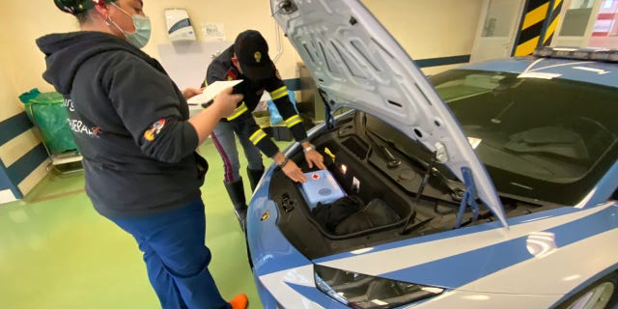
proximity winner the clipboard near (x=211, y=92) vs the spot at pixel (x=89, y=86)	The spot at pixel (x=89, y=86)
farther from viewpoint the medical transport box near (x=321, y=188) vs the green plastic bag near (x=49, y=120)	The green plastic bag
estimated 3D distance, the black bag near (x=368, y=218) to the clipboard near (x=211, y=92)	2.8 feet
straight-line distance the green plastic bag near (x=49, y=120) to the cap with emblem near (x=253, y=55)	8.7 feet
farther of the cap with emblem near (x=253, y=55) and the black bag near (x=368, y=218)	The cap with emblem
